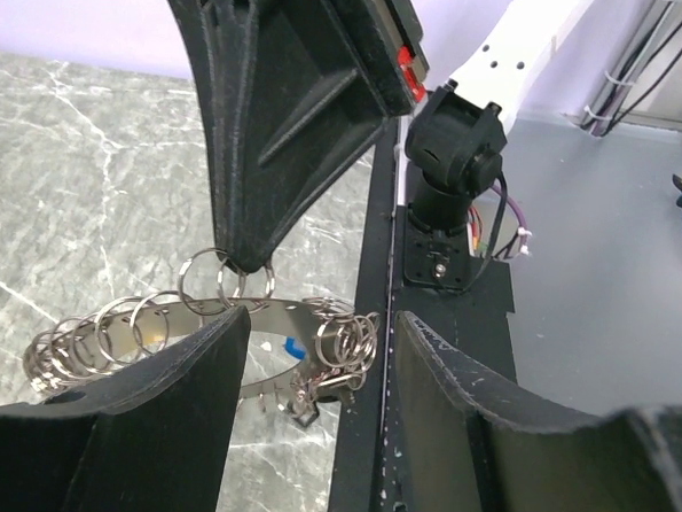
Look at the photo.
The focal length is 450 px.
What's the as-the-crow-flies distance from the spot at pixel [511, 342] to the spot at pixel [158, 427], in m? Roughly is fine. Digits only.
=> 0.40
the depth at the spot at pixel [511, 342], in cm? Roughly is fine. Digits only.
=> 42
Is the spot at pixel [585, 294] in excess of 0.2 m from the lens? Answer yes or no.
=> Yes
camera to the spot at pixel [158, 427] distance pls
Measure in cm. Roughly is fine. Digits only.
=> 8
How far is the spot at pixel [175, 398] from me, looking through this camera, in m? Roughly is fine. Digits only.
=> 0.09
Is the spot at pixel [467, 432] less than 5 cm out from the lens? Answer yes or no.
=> No
